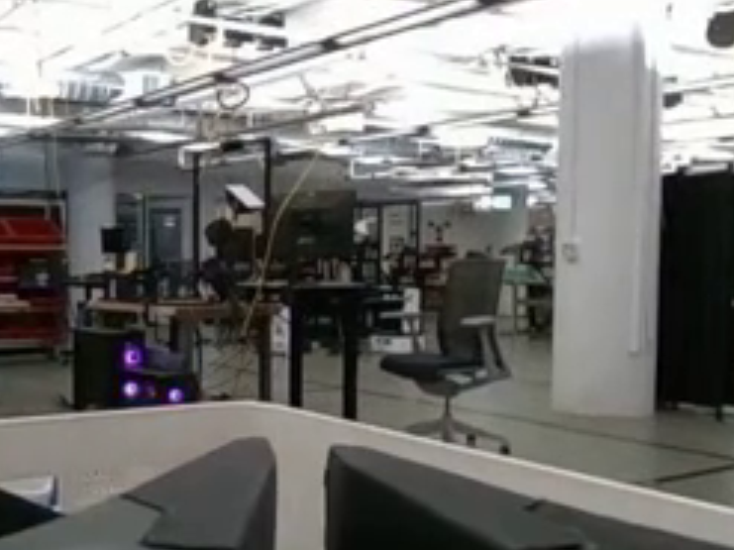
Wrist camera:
1. dist the surface at (242, 159) to the surface at (417, 153) (m)?
1.05 m
2. What's the z-distance of the surface at (417, 153) from the camera (m)?
5.92 m.
3. The surface at (242, 159) — depth (m)?
About 5.76 m.
4. How far off is the surface at (337, 132) from whoever took this picture (m)?
It's roughly 5.88 m from the lens.
5. Can you measure the surface at (337, 132) to the surface at (37, 123) (m)?
My estimate is 1.77 m.
6. please estimate depth for the surface at (512, 147)
Give it in m.
Close to 6.01 m.
7. Tell me if the surface at (37, 123) is beyond 4 m from the camera. Reply YES or NO.
YES
